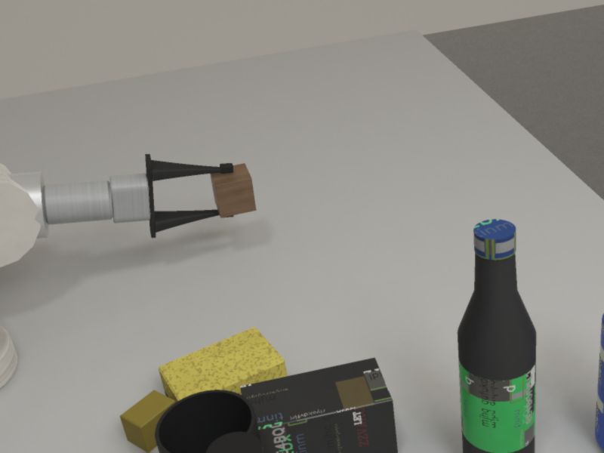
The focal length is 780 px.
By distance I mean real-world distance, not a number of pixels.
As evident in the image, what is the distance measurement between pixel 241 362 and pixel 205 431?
5.73 inches

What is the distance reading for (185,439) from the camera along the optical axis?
0.638 metres

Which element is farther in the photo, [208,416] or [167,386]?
[167,386]

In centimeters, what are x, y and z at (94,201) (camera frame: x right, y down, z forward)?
(-24.7, -2.9, 93.3)

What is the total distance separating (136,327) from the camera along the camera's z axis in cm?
93.1

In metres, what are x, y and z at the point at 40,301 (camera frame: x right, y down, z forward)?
(-0.339, 0.097, 1.013)

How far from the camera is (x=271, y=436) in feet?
2.147

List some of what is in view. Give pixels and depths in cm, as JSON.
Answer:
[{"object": "bottle", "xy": [497, 350], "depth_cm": 58.5}, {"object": "block", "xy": [145, 420], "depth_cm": 73.3}, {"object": "cube", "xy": [233, 192], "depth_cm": 97.2}, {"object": "sponge", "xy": [223, 366], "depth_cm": 78.4}]

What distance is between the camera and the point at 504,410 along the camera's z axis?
60.9 centimetres

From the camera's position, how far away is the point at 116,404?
81.1 cm

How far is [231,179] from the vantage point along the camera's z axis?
3.189 feet

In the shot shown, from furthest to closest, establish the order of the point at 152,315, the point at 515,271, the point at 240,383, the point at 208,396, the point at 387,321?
the point at 152,315 → the point at 387,321 → the point at 240,383 → the point at 208,396 → the point at 515,271

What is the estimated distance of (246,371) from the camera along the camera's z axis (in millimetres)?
773

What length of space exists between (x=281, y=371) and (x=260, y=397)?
4.08 inches

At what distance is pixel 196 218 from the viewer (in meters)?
0.995

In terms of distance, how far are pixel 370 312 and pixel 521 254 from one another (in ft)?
0.698

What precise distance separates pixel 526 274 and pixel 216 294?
37.5 cm

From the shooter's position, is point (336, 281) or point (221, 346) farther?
point (336, 281)
